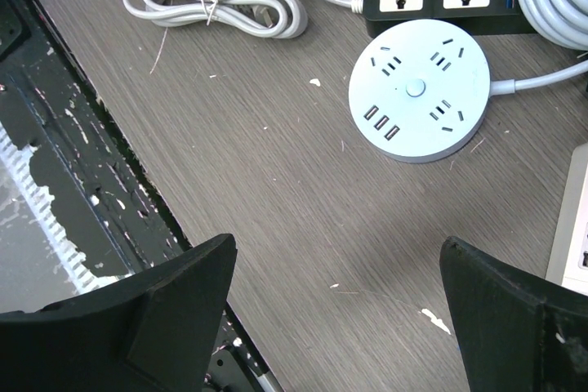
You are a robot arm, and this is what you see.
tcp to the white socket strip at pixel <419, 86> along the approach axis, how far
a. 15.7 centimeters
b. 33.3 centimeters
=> a. 15.7 centimeters
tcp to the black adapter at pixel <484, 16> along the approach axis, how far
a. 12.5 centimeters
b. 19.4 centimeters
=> b. 19.4 centimeters
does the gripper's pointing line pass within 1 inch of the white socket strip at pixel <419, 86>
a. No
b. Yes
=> a. No
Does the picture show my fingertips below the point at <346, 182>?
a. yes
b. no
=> a. yes
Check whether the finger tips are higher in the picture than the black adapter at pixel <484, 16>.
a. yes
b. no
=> b. no
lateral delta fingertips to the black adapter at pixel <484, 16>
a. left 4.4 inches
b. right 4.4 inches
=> b. right 4.4 inches
